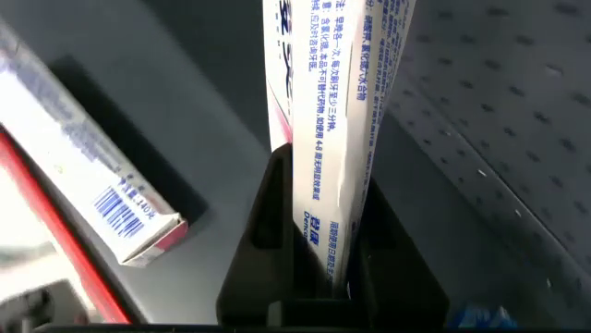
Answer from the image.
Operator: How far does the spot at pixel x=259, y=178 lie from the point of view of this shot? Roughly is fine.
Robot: 252 millimeters
